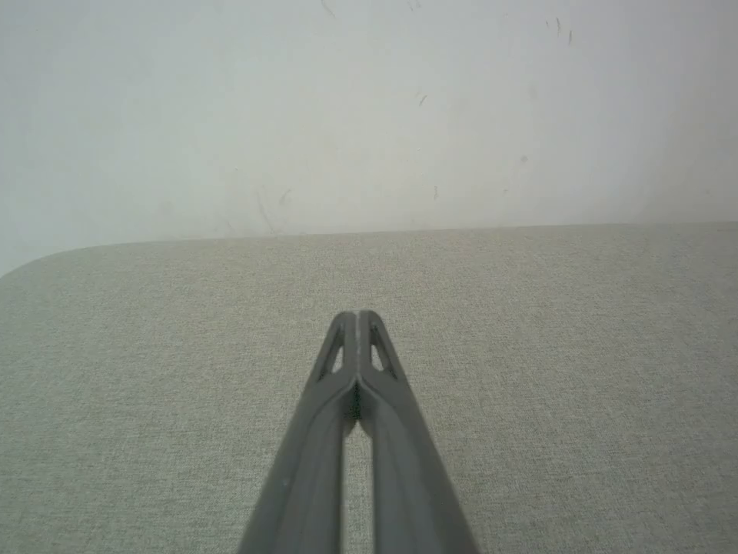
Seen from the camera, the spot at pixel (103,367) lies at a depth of 271 mm.
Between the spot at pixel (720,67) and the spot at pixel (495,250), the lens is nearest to the spot at pixel (495,250).
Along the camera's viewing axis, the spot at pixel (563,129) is 524 mm out.
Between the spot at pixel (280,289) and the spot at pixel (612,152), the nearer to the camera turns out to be the spot at pixel (280,289).
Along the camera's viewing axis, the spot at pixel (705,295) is 312 mm out.
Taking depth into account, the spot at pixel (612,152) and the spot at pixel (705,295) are 316 mm apart.
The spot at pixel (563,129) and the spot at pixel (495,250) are 267 mm apart.
